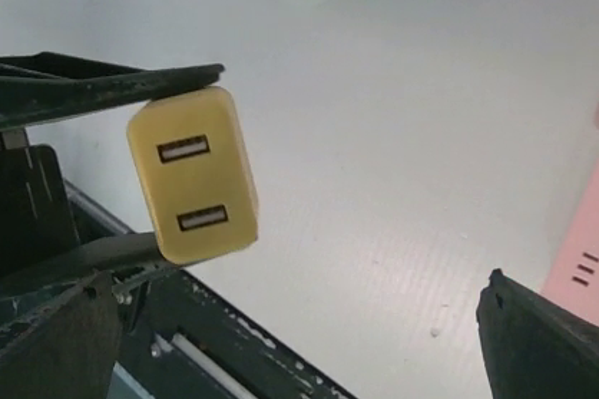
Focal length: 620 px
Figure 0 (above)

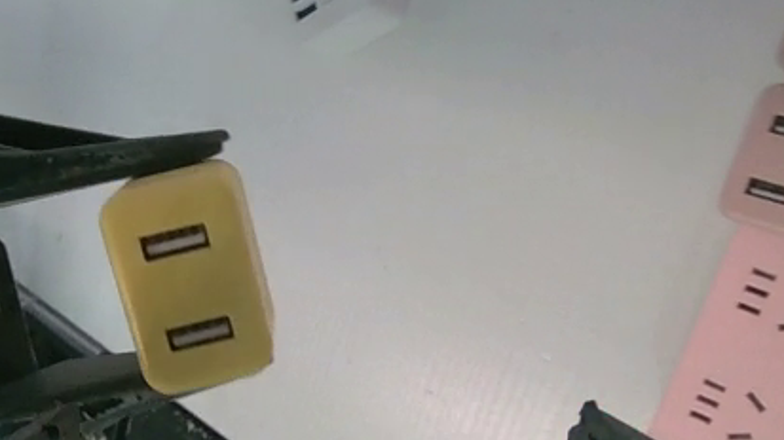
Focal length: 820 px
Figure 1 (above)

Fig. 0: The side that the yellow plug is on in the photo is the left.
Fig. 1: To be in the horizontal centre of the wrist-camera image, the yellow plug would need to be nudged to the right.
